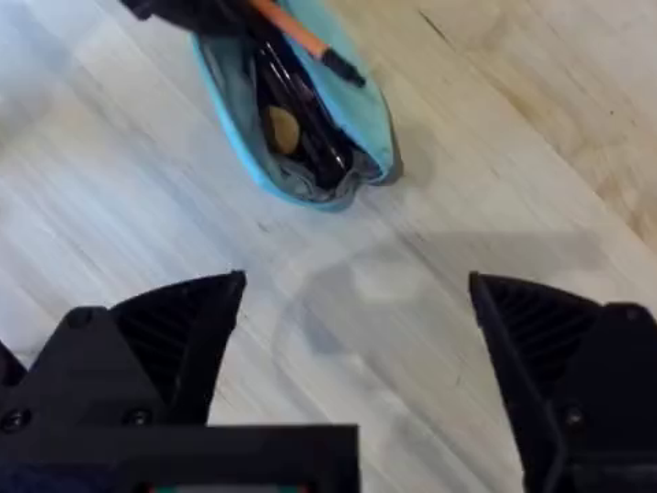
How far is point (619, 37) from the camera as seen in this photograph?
37.4 cm

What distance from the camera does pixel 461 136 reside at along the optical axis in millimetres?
393

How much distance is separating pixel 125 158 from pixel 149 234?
6.8 centimetres

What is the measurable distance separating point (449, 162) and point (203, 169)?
202 millimetres

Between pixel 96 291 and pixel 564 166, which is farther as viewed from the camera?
pixel 96 291

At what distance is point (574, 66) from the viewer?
0.379 metres

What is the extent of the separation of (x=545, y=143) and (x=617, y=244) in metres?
0.098

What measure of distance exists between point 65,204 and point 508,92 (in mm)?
379

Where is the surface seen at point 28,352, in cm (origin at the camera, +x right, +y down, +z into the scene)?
(-26.0, 9.2, 44.9)

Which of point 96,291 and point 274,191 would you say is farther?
point 96,291

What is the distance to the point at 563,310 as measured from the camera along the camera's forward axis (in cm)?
14.0

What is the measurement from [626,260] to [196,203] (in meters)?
0.349

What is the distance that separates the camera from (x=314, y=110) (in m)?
0.368

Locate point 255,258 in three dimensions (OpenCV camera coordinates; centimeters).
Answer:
(-6.0, 1.0, 41.9)

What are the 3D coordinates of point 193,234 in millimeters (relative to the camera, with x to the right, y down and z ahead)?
(-112, -10, 425)

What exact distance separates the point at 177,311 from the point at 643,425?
127 millimetres

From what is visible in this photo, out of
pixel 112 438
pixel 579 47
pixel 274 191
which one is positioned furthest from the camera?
pixel 579 47

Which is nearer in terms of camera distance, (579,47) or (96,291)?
(579,47)

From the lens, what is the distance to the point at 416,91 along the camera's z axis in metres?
0.395

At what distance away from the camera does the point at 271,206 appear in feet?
1.362

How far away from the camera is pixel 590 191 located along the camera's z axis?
383 millimetres

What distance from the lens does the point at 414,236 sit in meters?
0.402

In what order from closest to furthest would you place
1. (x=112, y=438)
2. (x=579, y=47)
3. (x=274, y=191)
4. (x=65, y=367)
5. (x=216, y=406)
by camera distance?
(x=112, y=438) < (x=65, y=367) < (x=274, y=191) < (x=579, y=47) < (x=216, y=406)
